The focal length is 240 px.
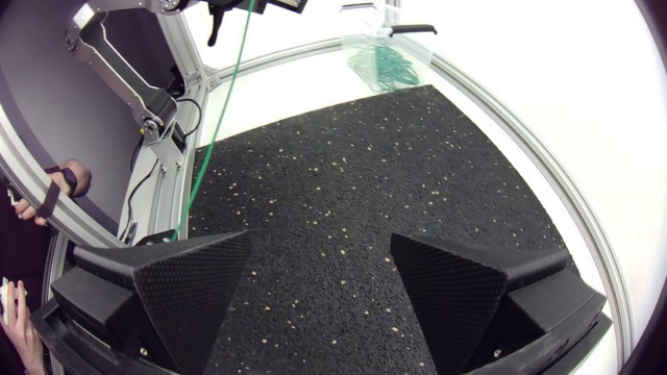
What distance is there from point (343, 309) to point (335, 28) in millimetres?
824

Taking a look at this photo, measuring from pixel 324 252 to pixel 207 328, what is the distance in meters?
0.244

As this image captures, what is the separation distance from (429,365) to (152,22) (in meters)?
3.115

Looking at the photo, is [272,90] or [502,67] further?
[272,90]

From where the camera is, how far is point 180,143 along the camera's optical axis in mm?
436

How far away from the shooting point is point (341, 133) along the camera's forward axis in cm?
44.3

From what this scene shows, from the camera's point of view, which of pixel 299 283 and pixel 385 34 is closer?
pixel 299 283

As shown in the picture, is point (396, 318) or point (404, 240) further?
point (396, 318)

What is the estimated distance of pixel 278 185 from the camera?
382 millimetres

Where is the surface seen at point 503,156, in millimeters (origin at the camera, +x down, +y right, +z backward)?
(-36, 345, -357)

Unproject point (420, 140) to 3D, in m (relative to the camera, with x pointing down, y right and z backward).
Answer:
(-0.066, 0.178, -0.408)

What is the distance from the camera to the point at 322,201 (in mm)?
353

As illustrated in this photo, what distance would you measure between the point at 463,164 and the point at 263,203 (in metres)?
0.344

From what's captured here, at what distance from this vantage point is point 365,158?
395 mm

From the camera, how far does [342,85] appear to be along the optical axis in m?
0.576

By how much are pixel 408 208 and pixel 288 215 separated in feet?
0.577

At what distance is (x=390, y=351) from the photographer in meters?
0.208

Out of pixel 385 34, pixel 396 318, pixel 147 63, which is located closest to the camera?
pixel 396 318

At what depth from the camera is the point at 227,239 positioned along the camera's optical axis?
0.081 m

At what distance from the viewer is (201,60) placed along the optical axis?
25.60 inches

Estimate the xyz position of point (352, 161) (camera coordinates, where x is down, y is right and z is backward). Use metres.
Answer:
(-0.023, 0.048, -0.395)

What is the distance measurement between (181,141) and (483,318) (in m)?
0.536

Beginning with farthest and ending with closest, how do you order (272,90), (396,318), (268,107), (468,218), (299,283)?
(272,90) → (268,107) → (468,218) → (299,283) → (396,318)
